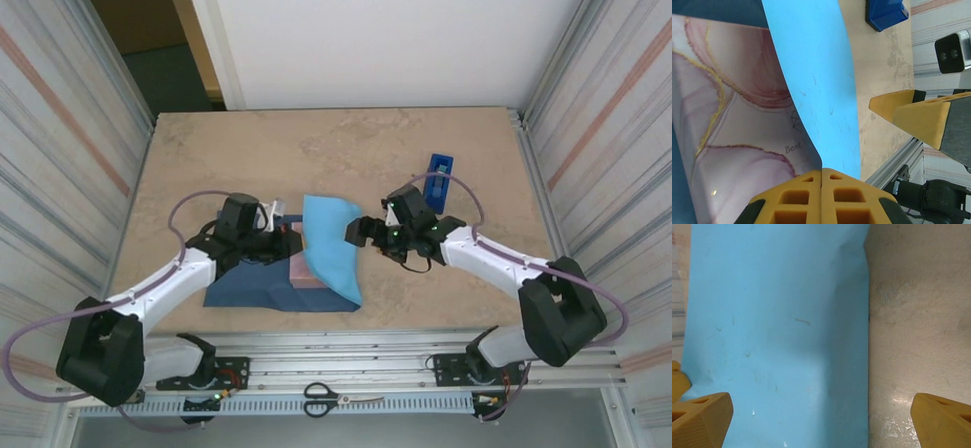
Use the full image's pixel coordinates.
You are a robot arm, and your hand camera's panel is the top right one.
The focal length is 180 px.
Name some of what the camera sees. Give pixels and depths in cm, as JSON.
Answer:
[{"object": "pink-and-white marbled skin", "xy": [732, 121], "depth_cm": 10.7}]

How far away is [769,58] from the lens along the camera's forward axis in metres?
0.12

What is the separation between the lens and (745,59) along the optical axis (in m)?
0.11

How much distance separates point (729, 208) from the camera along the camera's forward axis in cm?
10.5

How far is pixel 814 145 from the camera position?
0.15 meters

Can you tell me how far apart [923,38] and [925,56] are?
0.205ft

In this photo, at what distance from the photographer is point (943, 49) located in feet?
0.68

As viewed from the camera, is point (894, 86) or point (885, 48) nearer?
point (885, 48)

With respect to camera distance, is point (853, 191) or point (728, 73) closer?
point (853, 191)

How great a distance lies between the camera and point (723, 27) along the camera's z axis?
4.03 inches

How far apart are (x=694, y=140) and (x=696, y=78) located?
0.03 meters

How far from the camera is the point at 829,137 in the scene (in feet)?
0.56

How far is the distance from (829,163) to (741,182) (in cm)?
8.4

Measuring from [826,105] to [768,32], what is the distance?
7.7 cm

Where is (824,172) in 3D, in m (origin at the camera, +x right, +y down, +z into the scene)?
(0.002, 0.029, 0.086)

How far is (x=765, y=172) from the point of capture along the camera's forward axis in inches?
4.81

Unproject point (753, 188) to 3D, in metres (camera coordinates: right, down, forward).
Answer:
(-0.042, 0.050, 0.116)

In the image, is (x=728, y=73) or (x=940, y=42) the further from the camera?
(x=940, y=42)
